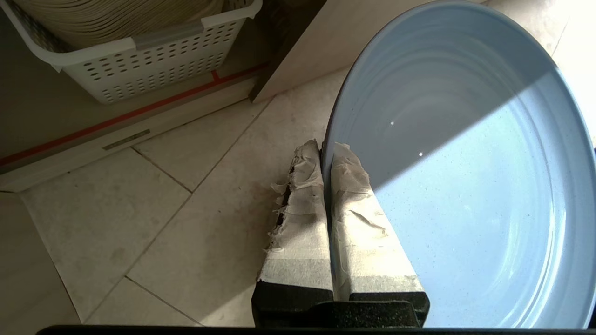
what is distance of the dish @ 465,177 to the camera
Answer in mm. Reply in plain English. 177 mm from the camera.
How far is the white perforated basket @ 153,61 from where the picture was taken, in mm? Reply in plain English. I'd estimate 381 mm.
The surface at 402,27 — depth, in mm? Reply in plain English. Its depth is about 133 mm.
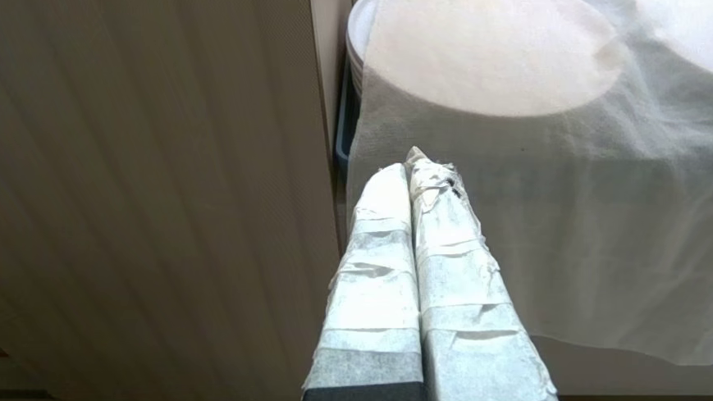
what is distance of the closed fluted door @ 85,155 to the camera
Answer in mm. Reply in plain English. 390 mm from the camera.
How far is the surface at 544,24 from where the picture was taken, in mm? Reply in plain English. I'd estimate 462 mm.
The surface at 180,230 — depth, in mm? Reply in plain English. Its depth is about 442 mm.
